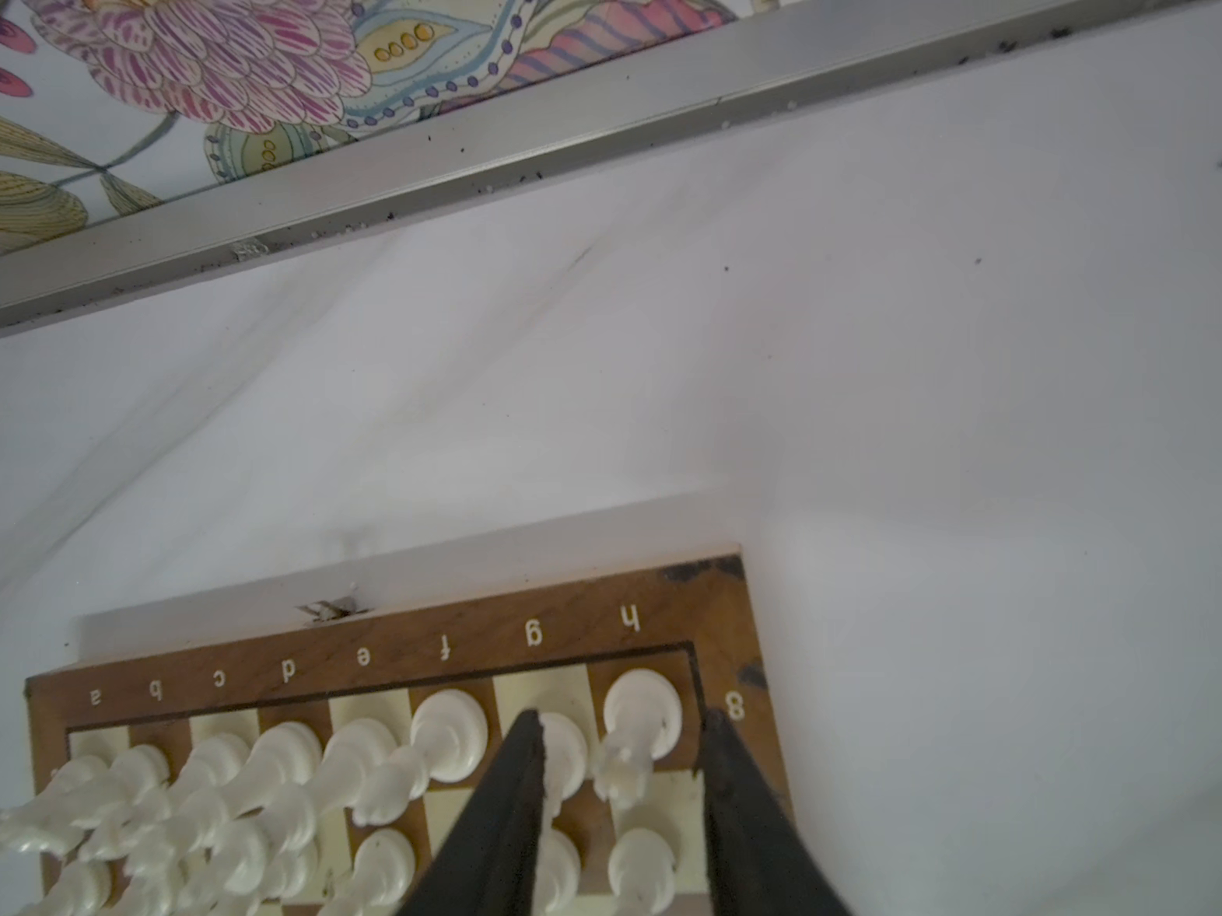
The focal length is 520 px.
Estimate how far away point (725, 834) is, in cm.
7.4
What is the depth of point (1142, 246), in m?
0.116
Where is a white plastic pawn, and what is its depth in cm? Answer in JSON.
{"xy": [644, 707], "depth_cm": 11.4}
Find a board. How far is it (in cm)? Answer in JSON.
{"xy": [540, 646], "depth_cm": 13.0}
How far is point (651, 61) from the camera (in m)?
0.163
